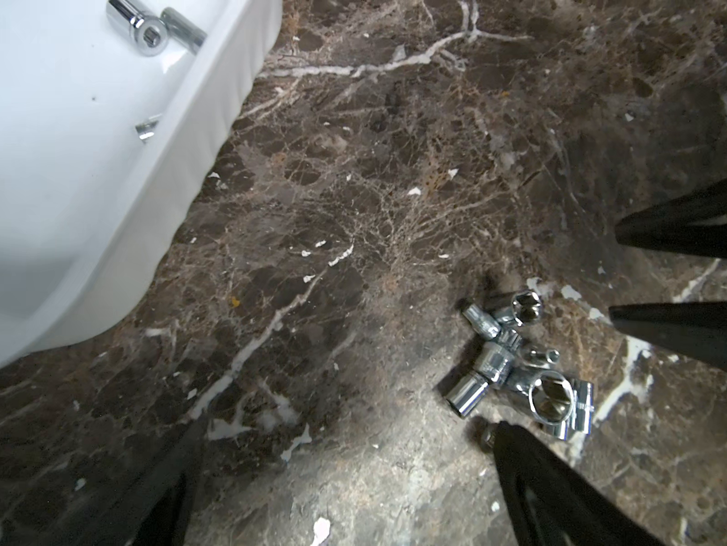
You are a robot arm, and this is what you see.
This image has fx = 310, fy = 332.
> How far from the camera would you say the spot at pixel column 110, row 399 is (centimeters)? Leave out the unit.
13.9
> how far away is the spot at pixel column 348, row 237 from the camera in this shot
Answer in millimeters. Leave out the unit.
173
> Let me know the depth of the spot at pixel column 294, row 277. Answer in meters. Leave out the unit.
0.164
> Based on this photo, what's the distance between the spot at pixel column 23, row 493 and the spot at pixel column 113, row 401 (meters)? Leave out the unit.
0.046
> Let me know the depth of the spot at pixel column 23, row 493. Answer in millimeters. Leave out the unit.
128
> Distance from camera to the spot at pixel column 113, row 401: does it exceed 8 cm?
yep
